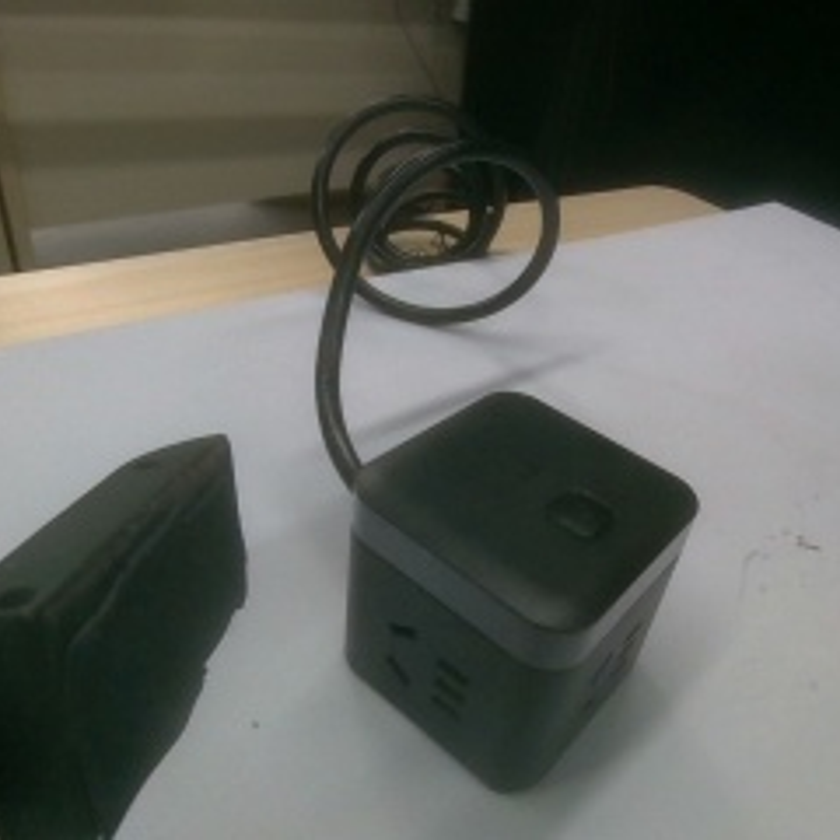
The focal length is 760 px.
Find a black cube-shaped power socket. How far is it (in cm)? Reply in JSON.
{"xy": [516, 572], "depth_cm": 14.3}
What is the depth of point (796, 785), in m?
0.18
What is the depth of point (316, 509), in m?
0.23
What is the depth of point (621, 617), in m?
0.15
